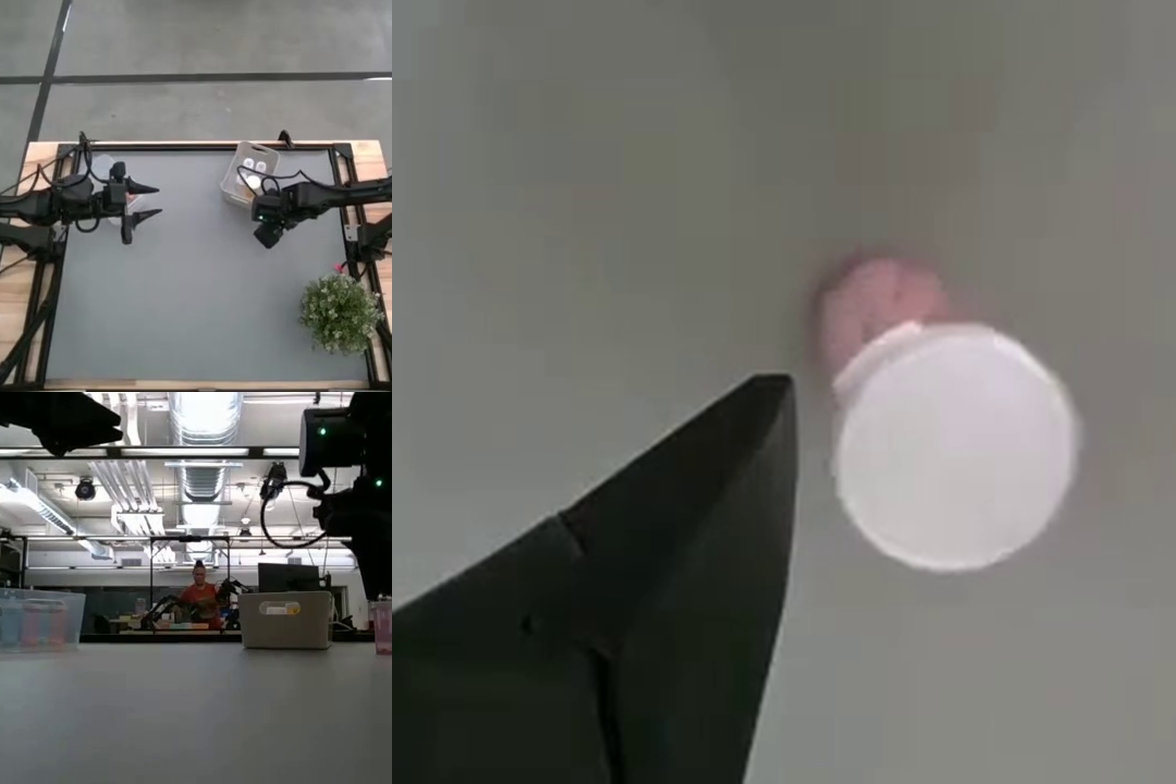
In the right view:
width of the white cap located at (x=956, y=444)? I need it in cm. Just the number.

2.7

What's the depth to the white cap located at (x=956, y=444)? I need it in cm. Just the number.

11.8

